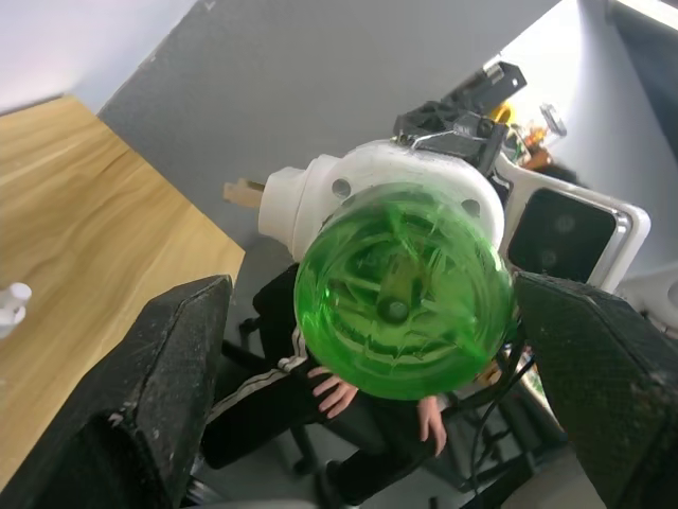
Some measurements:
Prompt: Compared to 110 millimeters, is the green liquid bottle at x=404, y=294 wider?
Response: nope

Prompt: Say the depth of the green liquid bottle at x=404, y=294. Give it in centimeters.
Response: ~10.0 centimeters

